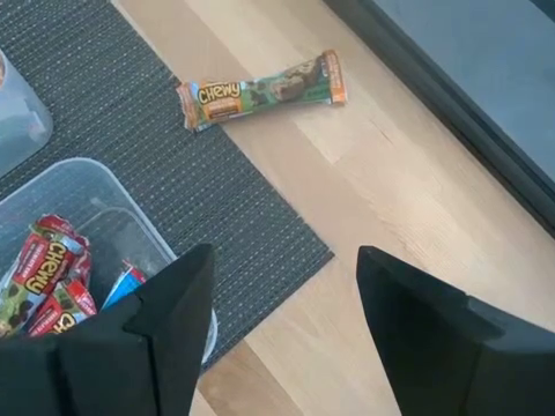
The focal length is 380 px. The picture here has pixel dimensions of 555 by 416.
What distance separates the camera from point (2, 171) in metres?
0.272

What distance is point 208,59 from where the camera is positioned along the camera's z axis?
322 millimetres

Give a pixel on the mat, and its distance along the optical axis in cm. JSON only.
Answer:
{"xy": [224, 197], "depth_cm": 29.8}

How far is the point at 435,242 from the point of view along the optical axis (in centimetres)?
31.2

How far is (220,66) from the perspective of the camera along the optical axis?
322 mm

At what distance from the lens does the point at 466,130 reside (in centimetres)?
32.6

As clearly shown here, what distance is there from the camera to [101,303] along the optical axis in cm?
26.8

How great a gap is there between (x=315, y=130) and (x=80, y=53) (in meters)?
0.212

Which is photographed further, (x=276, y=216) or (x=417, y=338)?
(x=276, y=216)

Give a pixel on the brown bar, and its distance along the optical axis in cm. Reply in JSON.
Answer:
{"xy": [263, 90], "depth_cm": 29.7}

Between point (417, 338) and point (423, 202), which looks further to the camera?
point (423, 202)

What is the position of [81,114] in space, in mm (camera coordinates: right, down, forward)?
(-162, -77, 298)

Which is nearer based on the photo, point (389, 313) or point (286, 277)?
point (389, 313)

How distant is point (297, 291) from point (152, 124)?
0.587 ft

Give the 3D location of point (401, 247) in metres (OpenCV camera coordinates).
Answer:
(0.098, 0.032, 0.307)

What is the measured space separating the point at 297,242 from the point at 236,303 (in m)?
0.067

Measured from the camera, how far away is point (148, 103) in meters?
0.307

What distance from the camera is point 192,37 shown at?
12.79 inches

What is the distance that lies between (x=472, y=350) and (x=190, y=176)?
26.0 centimetres
